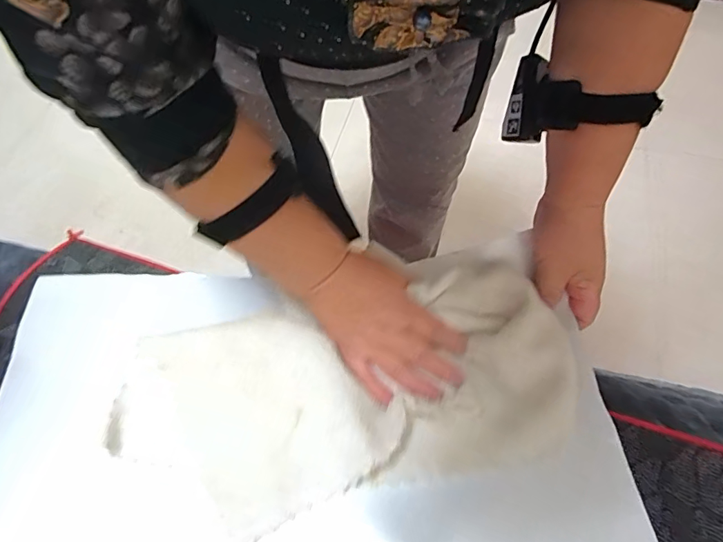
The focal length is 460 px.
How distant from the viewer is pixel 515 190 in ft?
3.773

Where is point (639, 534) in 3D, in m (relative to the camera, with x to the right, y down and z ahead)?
(0.199, 0.188, 0.318)

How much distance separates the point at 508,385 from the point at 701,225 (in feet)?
4.803

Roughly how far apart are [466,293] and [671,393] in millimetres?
198

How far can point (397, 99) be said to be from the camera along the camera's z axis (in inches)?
21.67

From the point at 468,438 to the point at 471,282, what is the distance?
0.125 metres

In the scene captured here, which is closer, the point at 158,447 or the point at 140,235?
the point at 158,447

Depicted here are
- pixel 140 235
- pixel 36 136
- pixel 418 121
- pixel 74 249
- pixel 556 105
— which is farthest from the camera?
pixel 36 136

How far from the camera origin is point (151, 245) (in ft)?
3.468

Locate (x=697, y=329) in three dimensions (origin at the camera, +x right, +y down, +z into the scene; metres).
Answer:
(0.939, 0.165, 1.249)

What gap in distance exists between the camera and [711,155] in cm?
155.0

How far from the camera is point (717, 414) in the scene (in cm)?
37.0

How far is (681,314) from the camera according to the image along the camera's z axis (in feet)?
4.310

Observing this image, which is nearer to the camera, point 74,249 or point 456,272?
point 456,272

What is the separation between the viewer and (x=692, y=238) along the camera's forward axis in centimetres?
143.7

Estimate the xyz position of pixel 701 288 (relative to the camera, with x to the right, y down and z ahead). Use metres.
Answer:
(0.998, 0.054, 1.312)

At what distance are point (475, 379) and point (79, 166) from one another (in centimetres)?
119.3

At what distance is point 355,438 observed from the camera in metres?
0.325

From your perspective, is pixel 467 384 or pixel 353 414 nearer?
pixel 353 414

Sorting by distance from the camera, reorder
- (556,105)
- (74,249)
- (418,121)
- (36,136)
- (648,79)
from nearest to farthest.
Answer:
(648,79) < (556,105) < (74,249) < (418,121) < (36,136)

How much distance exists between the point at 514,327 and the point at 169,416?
28.1 cm

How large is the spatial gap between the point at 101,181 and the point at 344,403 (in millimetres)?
1092

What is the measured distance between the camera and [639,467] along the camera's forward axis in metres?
0.336
